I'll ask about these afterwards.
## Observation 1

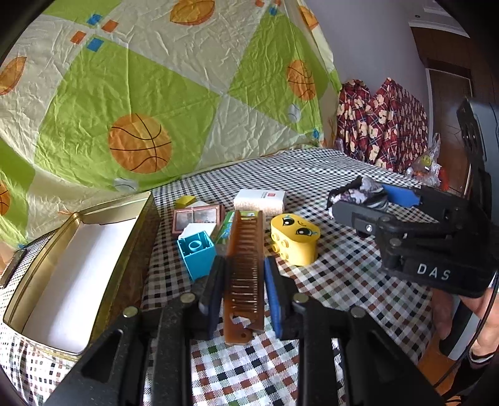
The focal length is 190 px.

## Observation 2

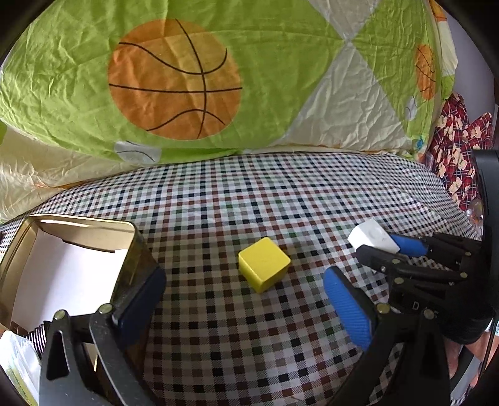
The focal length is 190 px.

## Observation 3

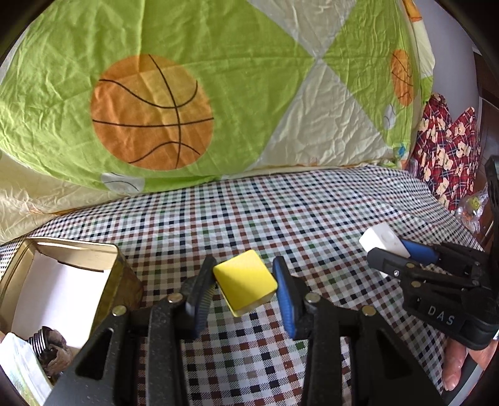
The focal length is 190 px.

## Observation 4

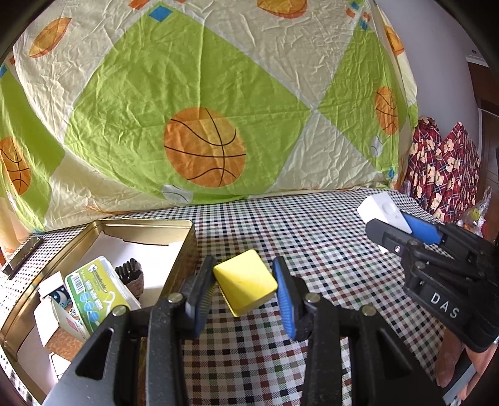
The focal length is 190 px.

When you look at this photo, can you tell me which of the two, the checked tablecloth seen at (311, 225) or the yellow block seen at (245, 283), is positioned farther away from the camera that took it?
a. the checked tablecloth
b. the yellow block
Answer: a
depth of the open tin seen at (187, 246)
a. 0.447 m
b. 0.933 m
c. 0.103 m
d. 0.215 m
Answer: d
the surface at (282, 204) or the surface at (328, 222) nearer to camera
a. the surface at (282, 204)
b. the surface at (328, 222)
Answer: b
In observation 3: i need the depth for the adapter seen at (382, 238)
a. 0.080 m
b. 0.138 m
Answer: b
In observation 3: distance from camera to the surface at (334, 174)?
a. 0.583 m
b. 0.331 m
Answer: b
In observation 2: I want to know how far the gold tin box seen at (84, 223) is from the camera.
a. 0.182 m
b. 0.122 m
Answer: b
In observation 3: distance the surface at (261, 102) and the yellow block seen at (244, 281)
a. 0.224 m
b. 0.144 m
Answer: a
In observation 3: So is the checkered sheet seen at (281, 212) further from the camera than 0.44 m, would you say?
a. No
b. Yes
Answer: a
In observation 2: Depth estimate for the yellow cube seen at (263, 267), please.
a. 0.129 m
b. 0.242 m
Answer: a
